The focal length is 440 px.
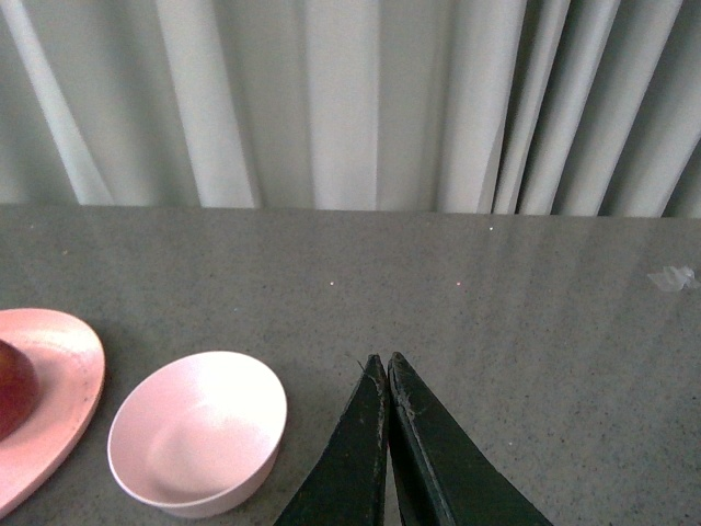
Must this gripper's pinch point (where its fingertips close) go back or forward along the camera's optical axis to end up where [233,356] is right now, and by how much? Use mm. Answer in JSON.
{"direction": "forward", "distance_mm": 251}

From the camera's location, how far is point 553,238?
0.58 m

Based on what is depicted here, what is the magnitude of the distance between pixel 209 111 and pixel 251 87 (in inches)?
2.40

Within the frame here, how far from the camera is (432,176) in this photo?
0.61m

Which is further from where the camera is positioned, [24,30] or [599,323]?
[24,30]

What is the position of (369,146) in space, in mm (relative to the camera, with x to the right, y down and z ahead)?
(24, -157, 562)

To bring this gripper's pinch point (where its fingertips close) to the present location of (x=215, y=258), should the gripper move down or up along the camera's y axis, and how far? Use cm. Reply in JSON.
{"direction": "up", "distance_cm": 3.5}

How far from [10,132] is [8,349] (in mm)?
429

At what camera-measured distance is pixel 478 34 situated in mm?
475

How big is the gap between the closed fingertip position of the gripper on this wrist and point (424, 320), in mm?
352

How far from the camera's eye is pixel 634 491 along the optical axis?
30.3 cm

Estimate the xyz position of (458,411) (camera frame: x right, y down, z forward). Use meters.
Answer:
(0.088, 0.117, 0.356)

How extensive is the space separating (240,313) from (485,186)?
362 millimetres

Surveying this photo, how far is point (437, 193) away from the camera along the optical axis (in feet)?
2.06

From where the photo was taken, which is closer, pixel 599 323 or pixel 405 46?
pixel 599 323

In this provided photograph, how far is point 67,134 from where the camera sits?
0.58 metres

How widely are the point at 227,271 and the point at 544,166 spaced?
0.43 meters

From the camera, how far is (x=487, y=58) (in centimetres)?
48.2

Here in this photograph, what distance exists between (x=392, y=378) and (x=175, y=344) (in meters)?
0.38

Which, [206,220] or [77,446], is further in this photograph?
[206,220]

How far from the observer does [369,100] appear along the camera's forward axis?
0.53m

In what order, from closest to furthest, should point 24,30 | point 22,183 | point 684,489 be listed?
point 684,489, point 24,30, point 22,183

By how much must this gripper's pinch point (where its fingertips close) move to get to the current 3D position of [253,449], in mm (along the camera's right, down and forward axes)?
(-81, 113, 224)

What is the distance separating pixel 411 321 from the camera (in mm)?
443

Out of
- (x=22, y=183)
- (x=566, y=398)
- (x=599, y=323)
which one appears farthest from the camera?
(x=22, y=183)

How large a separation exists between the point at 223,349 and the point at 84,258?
0.851ft

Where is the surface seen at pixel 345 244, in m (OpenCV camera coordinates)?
(-0.007, -0.030, 0.566)
